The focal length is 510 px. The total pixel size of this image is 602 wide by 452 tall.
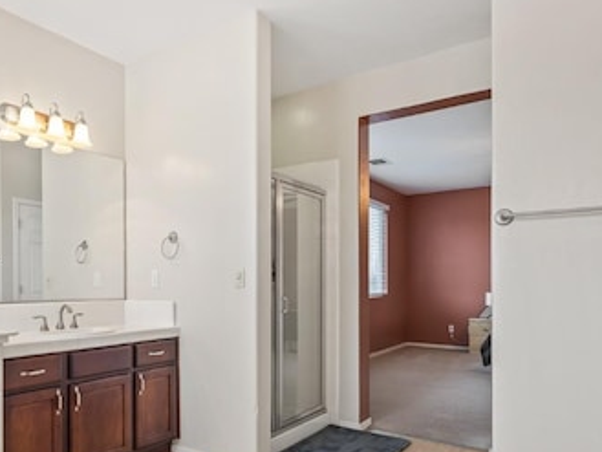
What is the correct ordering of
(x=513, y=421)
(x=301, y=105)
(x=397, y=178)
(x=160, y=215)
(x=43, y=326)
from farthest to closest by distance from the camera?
(x=397, y=178), (x=301, y=105), (x=160, y=215), (x=43, y=326), (x=513, y=421)

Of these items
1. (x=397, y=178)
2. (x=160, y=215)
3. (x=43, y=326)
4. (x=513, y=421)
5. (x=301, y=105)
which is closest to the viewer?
(x=513, y=421)

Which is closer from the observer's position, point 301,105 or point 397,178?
point 301,105

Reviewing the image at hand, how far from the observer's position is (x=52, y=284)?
2942mm

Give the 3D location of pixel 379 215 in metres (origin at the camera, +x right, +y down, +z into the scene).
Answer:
(1.15, -0.13, 8.38)

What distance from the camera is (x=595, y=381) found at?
2.25 metres

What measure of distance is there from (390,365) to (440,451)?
357cm

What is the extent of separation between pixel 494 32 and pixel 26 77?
2.49m

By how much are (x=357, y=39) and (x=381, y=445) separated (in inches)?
105

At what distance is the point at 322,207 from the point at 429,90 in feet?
3.53

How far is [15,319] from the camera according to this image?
2.71m

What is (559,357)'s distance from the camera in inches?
91.2

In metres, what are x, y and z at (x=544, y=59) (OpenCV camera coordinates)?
(0.99, -0.68, 2.47)

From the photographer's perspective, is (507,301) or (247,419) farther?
(247,419)

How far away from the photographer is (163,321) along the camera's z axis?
324cm

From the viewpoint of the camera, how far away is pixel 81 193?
3191 mm

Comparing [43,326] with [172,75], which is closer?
[43,326]

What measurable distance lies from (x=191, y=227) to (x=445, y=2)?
1.91 metres

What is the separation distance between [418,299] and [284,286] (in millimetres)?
5900

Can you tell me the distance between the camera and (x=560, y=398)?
2.30 meters

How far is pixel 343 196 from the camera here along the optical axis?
411cm

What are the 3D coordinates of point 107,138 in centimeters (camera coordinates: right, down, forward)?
(-135, -60, 343)

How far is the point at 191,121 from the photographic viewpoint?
3.25 metres
